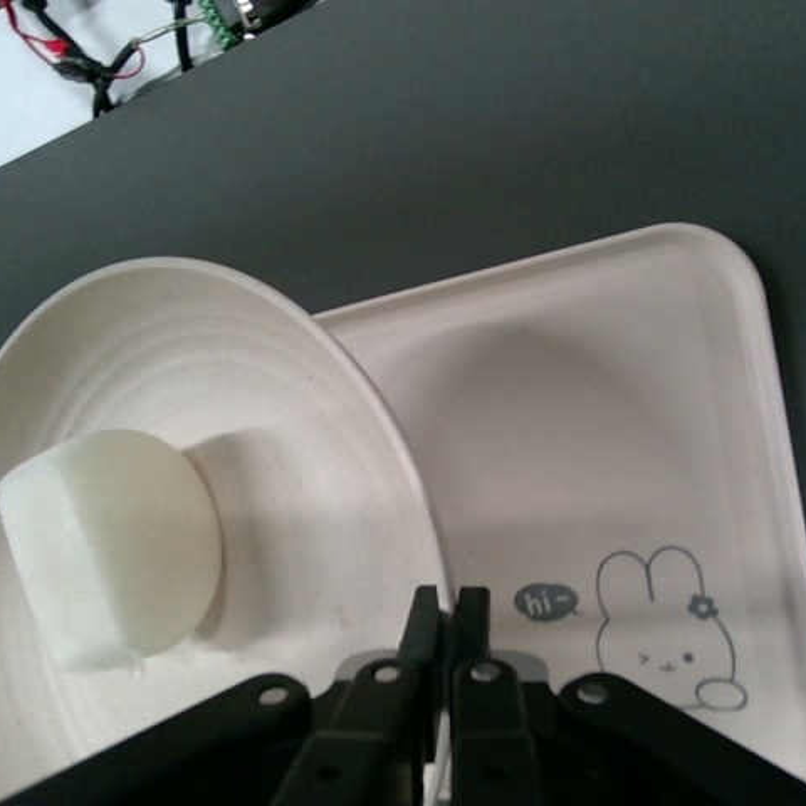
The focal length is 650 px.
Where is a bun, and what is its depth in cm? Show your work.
Location: (109, 546)
Edge pixels: (75, 436), (159, 653)
Apparent span = √((159 - 75)² + (653 - 436)²) = 233 px
Actual span ≈ 6.4 cm
Depth = focal length · actual span / apparent span = 650 · 6.4 / 233 = 17.9 cm
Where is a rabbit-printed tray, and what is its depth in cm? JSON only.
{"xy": [645, 437], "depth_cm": 25.4}
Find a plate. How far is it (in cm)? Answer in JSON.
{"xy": [276, 420], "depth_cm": 20.4}
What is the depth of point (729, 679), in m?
0.239
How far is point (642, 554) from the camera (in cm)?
25.4
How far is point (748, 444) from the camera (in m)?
0.238
